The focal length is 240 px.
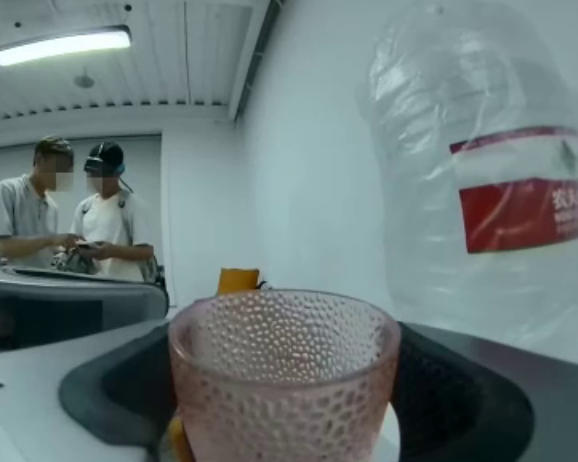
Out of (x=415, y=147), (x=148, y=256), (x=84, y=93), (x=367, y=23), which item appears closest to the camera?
(x=415, y=147)

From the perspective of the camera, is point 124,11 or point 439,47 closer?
point 439,47

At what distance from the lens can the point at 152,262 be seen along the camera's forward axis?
45.83 inches

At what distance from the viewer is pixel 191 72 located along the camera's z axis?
220.2 centimetres

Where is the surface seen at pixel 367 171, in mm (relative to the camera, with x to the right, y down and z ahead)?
(265, -196, 770)

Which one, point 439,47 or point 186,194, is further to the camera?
point 186,194

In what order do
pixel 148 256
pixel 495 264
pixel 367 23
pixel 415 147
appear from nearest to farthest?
1. pixel 495 264
2. pixel 415 147
3. pixel 367 23
4. pixel 148 256

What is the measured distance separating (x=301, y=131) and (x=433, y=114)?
111.4 centimetres

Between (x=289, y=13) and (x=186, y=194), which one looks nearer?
(x=289, y=13)

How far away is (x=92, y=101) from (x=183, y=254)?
2314mm

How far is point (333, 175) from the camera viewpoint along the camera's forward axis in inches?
38.43

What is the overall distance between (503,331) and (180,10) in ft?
8.06

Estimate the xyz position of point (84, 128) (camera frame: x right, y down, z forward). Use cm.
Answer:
(-272.8, -125.3, 243.9)

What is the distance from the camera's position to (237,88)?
228.9 cm

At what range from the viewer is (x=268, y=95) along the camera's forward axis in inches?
69.59

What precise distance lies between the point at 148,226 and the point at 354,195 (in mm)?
1025

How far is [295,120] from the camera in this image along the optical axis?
1.30 meters

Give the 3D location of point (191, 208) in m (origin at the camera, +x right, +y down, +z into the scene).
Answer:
(-1.207, -0.257, 2.858)

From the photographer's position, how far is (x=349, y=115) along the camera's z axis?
0.82 meters

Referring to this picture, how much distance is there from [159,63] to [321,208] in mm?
2341

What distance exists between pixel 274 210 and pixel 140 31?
199.8 centimetres

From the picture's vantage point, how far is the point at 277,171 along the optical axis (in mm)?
1661

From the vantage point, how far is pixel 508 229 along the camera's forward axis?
164 mm
